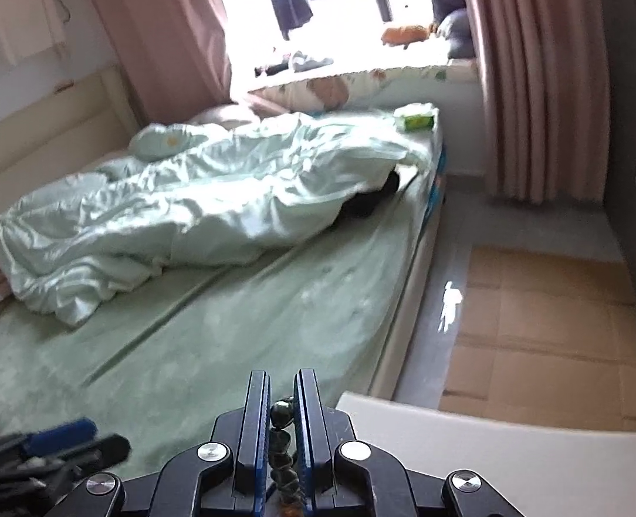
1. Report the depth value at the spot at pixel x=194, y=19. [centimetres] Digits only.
145.0
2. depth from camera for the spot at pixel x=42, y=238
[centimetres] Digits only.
97.8
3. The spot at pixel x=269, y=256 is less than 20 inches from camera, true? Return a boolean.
false
